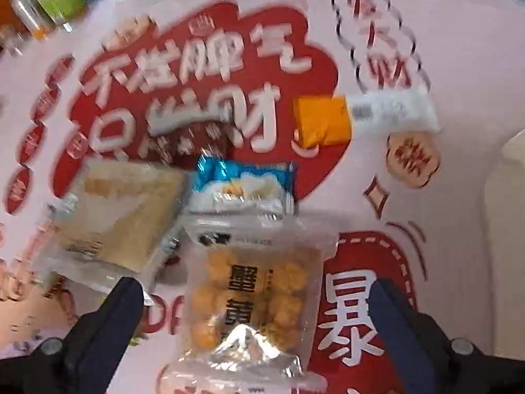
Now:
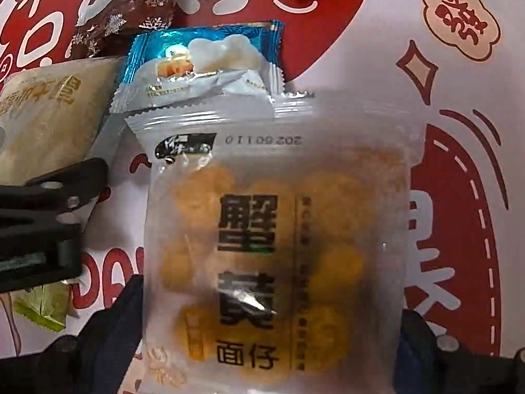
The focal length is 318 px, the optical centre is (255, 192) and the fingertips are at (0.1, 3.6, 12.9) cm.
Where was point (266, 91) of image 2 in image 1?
[283, 211]
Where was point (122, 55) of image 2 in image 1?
[190, 169]
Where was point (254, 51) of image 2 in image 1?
[279, 186]
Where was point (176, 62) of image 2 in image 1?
[233, 187]
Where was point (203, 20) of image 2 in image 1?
[246, 154]
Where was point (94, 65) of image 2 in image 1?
[171, 174]
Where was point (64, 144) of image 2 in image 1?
[153, 226]
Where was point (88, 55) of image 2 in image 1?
[162, 161]
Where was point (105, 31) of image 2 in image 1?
[177, 149]
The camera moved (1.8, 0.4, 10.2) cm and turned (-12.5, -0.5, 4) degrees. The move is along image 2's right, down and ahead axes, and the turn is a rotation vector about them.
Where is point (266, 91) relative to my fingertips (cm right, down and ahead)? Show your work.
Same point in image 1: (283, 211)
Lens distortion: too large to triangulate
Depth by eye ≈ 12.1 cm
Right of the camera ≈ 0.4 cm
Down from the camera ≈ -4.0 cm
Offset = (right, down, depth) - fingertips = (0.4, -4.0, 12.1) - (0.1, 3.6, 12.9) = (0.3, -7.6, -0.8) cm
Is that point where the fingertips would close? no
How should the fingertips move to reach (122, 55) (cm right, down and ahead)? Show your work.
Same point in image 1: (190, 169)
Lens distortion: too large to triangulate
Depth by eye ≈ 15.4 cm
Right of the camera ≈ -7.4 cm
Down from the camera ≈ -7.6 cm
Offset = (right, down, depth) - fingertips = (-7.4, -7.6, 15.4) - (0.1, 3.6, 12.9) = (-7.5, -11.2, 2.5) cm
Is that point where the fingertips would close? no
